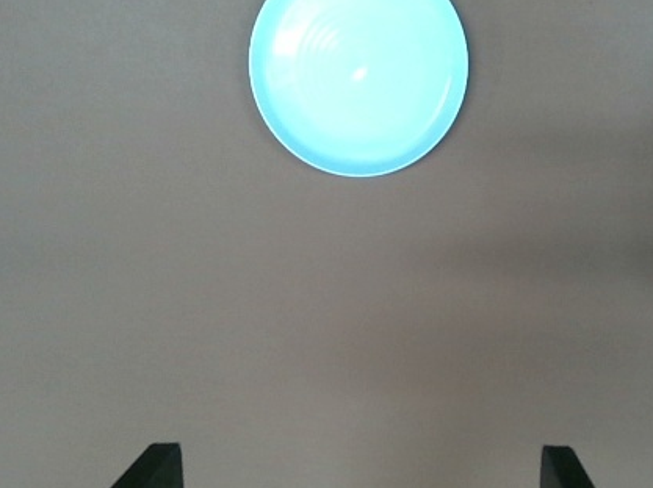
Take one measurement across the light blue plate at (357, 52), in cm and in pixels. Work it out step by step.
Real size: about 18.5 cm
Edge pixels: (249, 63), (467, 63)
Size in the image = 467 - 249 = 218 px
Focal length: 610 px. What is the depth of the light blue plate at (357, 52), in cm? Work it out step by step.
Distance = focal length * real size / size in the image = 610 * 18.5 / 218 = 51.8 cm
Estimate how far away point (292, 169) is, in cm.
55.4
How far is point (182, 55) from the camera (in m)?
0.527
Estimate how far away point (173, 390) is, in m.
0.614
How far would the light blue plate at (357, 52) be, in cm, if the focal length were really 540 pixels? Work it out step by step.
Distance = focal length * real size / size in the image = 540 * 18.5 / 218 = 45.8 cm
